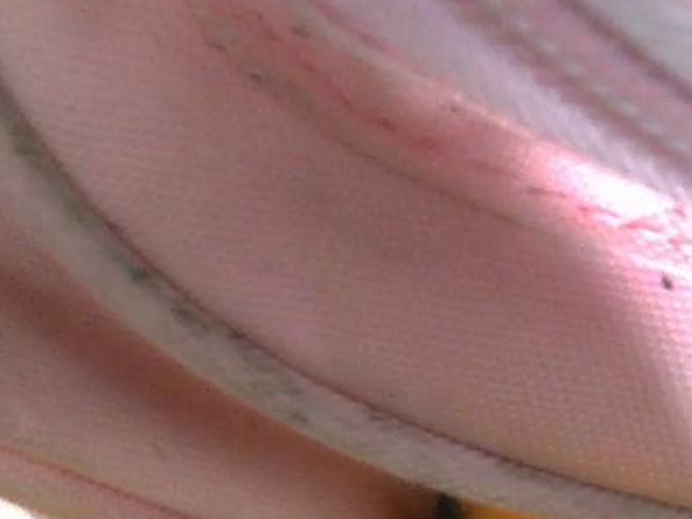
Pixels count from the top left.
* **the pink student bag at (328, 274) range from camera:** 7.3 centimetres
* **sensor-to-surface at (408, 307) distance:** 7.3 centimetres
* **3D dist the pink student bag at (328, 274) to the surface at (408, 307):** 0.9 centimetres
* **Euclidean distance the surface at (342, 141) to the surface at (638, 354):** 3.9 centimetres
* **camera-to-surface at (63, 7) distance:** 7.2 centimetres
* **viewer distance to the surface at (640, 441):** 7.1 centimetres
